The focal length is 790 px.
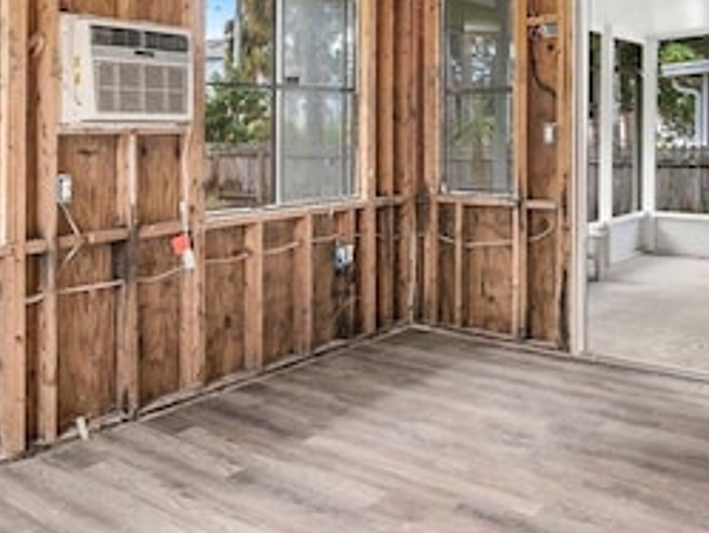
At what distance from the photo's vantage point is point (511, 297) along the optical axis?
18.8ft

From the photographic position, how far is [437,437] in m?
3.98

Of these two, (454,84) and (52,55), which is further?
(454,84)

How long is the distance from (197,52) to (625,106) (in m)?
6.59

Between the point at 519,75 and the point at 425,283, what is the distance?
1.65 m

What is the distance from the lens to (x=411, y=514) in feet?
10.6

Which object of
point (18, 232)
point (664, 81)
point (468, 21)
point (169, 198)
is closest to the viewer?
point (18, 232)

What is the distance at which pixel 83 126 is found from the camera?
11.5 feet

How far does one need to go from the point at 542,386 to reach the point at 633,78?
6105 mm

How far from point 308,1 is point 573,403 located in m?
2.85

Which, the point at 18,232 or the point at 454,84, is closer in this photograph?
the point at 18,232

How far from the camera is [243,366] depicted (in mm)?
4839

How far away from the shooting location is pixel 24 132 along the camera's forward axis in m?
3.31

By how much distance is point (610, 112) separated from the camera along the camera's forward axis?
8619 mm

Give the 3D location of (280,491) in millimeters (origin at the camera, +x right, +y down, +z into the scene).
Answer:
(-323, 870, 3343)

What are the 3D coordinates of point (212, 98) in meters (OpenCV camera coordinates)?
(-0.84, -0.98, 4.47)

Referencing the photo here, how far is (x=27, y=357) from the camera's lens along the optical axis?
3605 millimetres

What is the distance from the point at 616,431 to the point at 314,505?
1.66m

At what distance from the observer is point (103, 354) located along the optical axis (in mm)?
3989

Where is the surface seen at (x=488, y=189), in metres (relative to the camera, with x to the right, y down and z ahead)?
(0.89, -0.57, 5.77)

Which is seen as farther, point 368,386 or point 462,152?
point 462,152

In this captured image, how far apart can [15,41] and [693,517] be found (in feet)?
10.7

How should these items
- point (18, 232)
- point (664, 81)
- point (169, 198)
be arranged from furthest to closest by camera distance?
point (664, 81) > point (169, 198) > point (18, 232)
